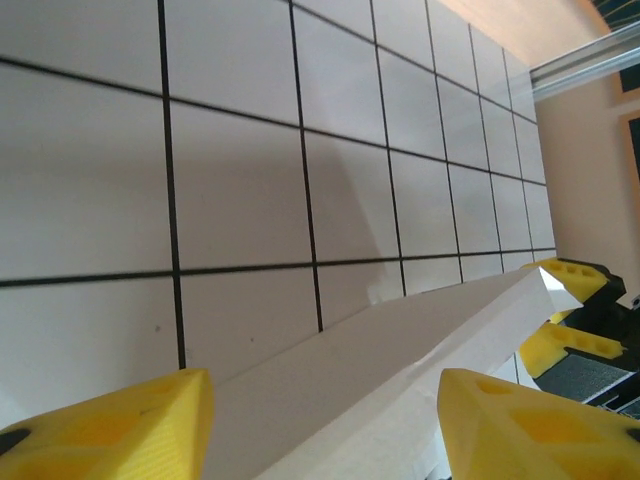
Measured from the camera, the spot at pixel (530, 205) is 56.4 centimeters away.
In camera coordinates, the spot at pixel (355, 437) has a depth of 12.9 centimeters.
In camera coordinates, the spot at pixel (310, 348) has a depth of 24.2 centimeters.
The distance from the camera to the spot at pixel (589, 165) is 60.9 centimeters.
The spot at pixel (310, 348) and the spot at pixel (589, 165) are 59.2 centimeters apart.
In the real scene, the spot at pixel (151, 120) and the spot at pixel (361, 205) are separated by 17.0 centimeters, point to point.
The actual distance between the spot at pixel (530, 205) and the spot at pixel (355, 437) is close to 53.7 centimeters.
